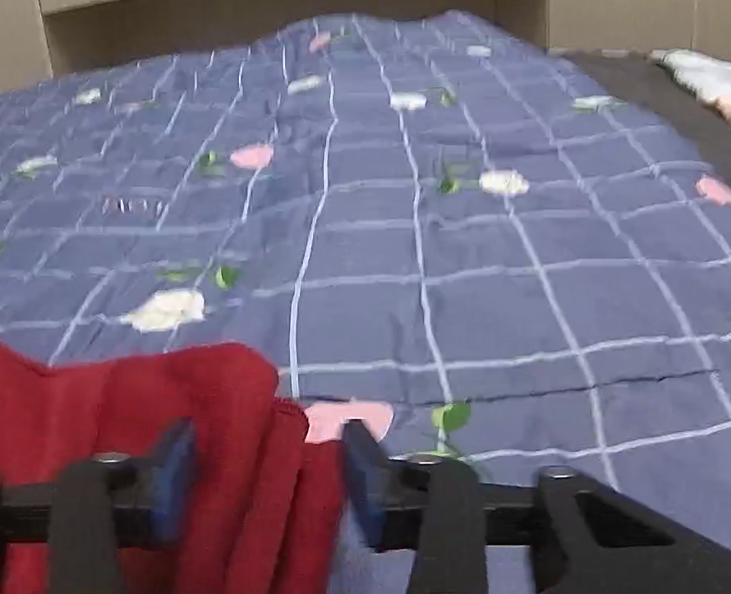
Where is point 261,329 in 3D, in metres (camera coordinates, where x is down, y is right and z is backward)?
(0.017, -0.052, -0.305)

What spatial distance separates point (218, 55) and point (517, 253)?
0.826m

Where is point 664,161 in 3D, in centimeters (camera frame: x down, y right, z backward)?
(-10.7, 24.7, -45.2)

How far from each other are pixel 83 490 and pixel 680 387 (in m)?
0.254

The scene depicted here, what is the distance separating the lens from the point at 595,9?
1.438m

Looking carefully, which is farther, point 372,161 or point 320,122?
point 320,122

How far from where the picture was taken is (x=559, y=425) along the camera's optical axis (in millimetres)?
238

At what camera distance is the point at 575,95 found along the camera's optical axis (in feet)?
2.049

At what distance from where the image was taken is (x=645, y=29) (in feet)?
4.810

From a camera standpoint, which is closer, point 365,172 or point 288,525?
point 288,525

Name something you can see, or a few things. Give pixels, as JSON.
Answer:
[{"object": "red garment", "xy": [64, 419]}]

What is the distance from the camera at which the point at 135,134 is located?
2.107 ft

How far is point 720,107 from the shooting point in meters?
0.728

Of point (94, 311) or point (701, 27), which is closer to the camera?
point (94, 311)

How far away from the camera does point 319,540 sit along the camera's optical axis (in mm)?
176

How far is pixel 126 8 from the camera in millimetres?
1480

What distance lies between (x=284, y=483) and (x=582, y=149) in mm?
417

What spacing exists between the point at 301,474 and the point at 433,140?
39.3 cm
